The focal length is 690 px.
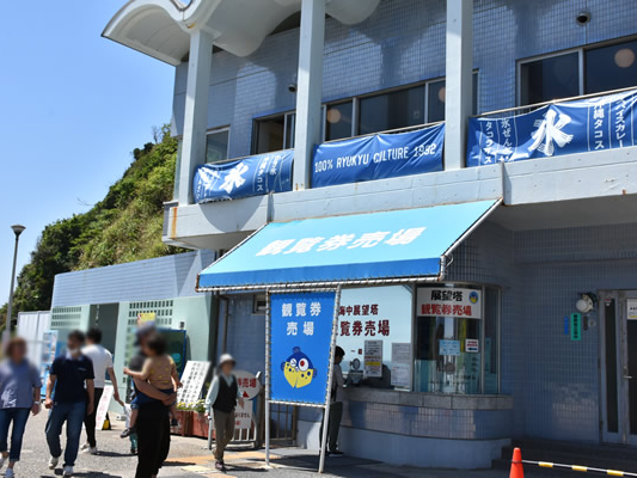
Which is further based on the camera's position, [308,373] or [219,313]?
[219,313]

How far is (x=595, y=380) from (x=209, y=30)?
9725 millimetres

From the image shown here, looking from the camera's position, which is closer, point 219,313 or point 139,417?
point 139,417

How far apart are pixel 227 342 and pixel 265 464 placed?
456 centimetres

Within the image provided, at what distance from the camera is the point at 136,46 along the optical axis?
52.2 feet

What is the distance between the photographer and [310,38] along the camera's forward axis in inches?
483

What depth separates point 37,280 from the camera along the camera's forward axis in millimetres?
37105

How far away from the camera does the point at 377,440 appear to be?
35.3 feet

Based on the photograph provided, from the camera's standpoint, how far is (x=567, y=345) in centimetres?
1080

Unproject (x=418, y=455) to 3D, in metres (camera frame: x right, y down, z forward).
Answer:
(1.49, 3.22, 10.22)

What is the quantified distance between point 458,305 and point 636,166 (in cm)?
320

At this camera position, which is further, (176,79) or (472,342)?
(176,79)

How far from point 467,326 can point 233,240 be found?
5384 millimetres

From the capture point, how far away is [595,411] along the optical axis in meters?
10.4

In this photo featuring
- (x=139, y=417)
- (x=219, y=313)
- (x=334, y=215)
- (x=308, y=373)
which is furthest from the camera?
(x=219, y=313)

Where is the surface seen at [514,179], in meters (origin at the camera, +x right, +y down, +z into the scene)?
(2.80, -0.84, 9.82)

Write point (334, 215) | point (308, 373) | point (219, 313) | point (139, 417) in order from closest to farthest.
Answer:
1. point (139, 417)
2. point (308, 373)
3. point (334, 215)
4. point (219, 313)

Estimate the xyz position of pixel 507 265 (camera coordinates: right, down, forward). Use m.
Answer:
(3.04, 0.43, 11.06)

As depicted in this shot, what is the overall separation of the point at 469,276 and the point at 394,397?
2.18 meters

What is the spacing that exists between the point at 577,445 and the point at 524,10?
275 inches

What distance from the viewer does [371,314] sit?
11.6 m

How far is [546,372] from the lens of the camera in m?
10.9

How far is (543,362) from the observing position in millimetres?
10978
